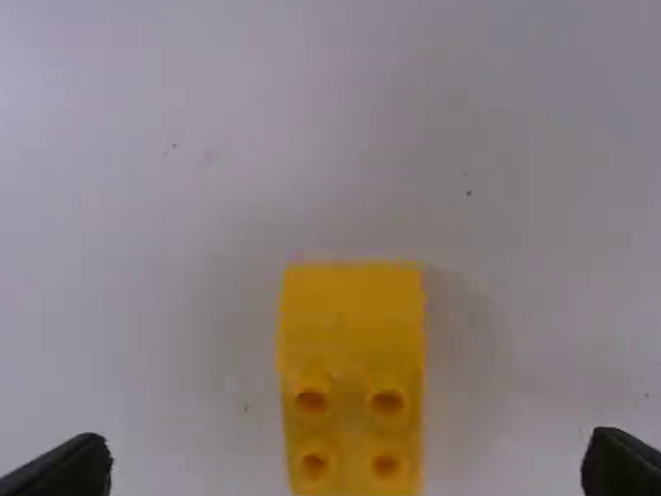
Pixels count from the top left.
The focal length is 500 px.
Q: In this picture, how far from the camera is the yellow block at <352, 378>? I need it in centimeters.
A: ~9.6 cm
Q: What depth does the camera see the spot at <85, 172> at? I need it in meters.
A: ~0.120 m
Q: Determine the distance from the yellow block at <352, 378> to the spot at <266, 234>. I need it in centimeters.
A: ~4.1 cm
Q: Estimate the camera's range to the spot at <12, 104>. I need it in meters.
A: ~0.117 m
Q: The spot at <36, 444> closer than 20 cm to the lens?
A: yes
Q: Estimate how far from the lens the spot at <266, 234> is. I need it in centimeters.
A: ~11.9 cm
